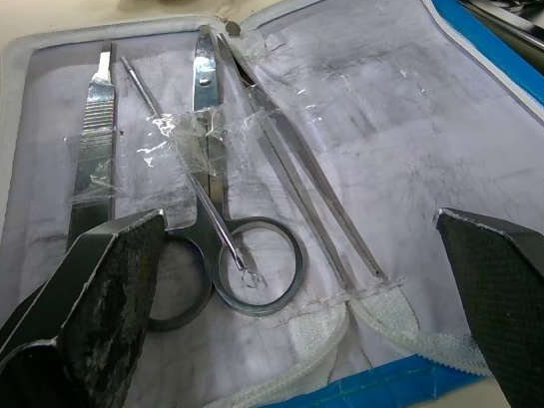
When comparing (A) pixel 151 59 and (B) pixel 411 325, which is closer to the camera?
(B) pixel 411 325

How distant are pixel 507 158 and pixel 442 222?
0.115 feet

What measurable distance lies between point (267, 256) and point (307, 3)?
4.50 inches

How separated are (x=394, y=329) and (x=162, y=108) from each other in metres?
0.12

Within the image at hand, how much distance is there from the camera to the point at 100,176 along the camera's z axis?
11.4 centimetres

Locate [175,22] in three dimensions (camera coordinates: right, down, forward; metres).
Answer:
(-0.044, -0.082, 0.173)

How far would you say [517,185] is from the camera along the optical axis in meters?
0.11

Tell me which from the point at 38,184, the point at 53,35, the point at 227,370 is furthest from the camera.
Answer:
the point at 53,35

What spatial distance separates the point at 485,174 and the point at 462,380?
0.191 feet

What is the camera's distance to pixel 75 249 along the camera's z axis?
0.07 m

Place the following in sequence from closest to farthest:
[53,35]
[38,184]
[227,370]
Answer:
[227,370] < [38,184] < [53,35]

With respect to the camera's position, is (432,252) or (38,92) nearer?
(432,252)

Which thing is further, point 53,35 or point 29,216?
point 53,35

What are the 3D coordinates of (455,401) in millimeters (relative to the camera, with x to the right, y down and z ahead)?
(37, 40, 80)

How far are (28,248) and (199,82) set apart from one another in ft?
0.34

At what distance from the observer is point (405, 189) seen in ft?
0.37

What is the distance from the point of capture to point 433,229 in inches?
4.05

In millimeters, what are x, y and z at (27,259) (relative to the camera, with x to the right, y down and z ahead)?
(-62, 14, 97)

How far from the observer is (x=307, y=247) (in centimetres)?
10.2

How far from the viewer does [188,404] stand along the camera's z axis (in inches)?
3.21

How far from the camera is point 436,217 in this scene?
0.10 metres

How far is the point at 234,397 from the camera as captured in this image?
0.08 metres

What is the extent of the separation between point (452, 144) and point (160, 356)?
0.10m
